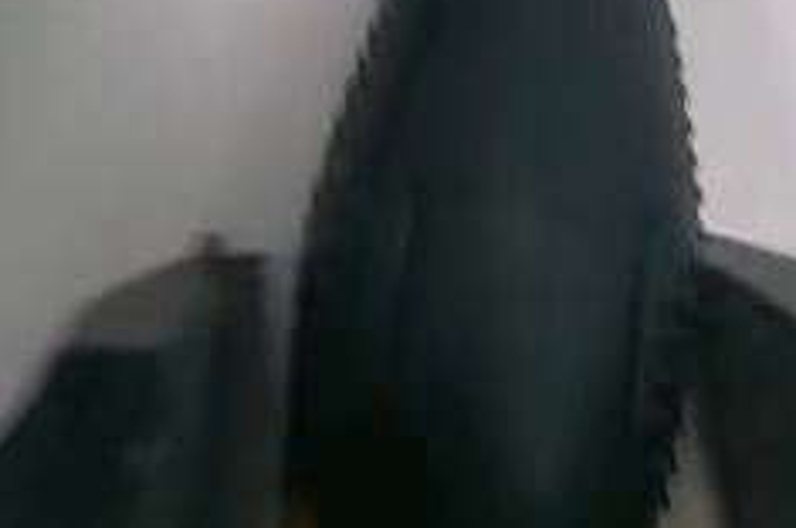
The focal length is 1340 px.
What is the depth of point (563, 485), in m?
0.080
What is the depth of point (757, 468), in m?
0.078
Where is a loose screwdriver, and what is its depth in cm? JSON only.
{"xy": [506, 133], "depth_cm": 8.6}
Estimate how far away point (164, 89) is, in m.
0.103
